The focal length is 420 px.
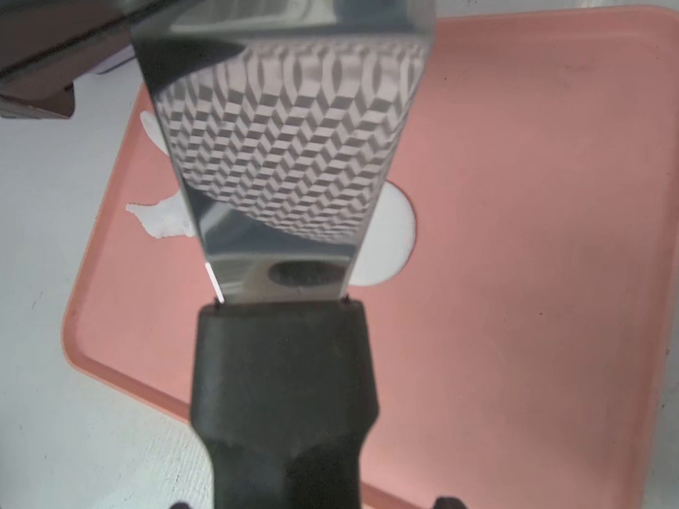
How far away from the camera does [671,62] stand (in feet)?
0.77

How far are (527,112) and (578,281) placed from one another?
0.09 m

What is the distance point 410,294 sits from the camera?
24.0 centimetres

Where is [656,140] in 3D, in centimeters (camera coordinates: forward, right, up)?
(22.8, 14.8, 5.1)

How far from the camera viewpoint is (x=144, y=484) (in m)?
0.26

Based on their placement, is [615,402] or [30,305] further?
[30,305]

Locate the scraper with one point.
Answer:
(279,158)

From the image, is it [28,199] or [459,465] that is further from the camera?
[28,199]

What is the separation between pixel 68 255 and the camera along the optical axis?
0.33 meters

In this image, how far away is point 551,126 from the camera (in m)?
0.24

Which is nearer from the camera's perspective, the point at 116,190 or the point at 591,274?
the point at 591,274

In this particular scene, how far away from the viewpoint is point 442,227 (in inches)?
9.67

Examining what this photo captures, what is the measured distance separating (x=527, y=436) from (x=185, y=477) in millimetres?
201

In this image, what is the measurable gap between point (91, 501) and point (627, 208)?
1.204ft

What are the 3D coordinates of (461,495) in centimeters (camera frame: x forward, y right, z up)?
(20.7, 5.6, -10.8)

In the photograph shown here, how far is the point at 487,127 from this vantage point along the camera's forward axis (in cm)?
25.4

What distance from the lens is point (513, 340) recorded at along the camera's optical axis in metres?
0.22

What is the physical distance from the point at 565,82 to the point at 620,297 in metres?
0.11
